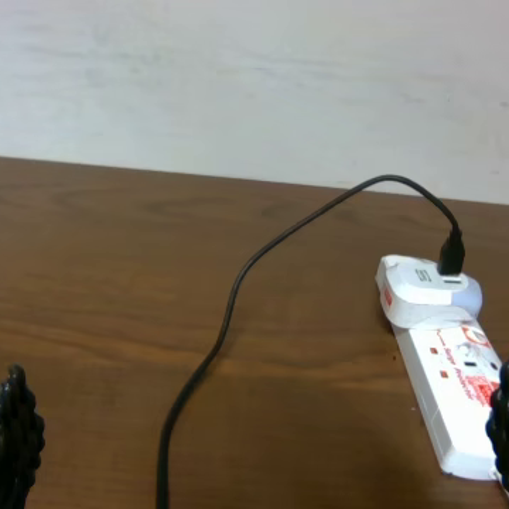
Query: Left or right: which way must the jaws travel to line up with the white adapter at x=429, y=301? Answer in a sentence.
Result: That's right.
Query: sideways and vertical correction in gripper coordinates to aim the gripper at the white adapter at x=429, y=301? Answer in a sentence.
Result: Move the gripper 0.123 m right and 0.099 m down.
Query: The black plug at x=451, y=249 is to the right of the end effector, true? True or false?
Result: True.
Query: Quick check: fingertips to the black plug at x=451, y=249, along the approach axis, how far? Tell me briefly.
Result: Roughly 0.239 m ahead of the tips.
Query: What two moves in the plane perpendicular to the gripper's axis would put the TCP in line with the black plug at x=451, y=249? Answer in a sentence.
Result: The sideways and vertical offset from the gripper's axis to the black plug at x=451, y=249 is 0.142 m right and 0.068 m down.
